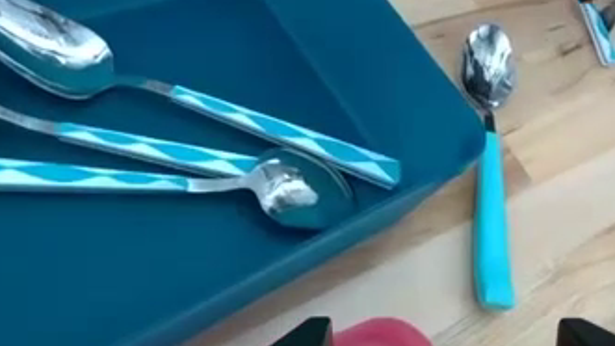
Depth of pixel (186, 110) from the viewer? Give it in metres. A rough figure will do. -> It's roughly 0.31 metres from the lens.
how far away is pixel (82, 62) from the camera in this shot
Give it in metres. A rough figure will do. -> It's roughly 0.29 metres from the lens.
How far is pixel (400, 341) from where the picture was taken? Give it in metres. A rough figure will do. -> About 0.27 metres.
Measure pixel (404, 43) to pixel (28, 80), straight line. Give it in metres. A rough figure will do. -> Best guess: 0.18 metres.
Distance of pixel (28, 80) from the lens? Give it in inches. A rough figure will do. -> Its depth is about 12 inches.
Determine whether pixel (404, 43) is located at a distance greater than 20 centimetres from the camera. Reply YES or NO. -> YES
